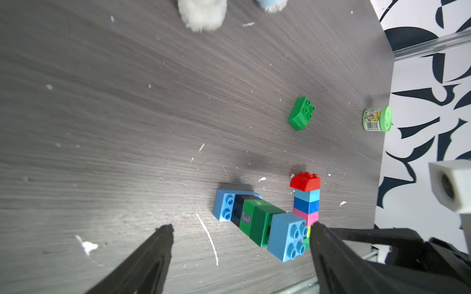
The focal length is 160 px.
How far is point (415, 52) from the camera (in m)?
0.633
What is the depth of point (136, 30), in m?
0.156
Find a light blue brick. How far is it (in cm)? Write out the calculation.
Location: (311, 196)
Endpoints: (294, 195), (319, 195)
Span in the image = 319 - 294 = 25 px
Real span ≈ 4.3 cm
Distance = focal length · real span / span in the image = 160 · 4.3 / 25 = 27.5 cm
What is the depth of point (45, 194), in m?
0.126
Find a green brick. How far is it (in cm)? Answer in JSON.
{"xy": [264, 212], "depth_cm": 16.7}
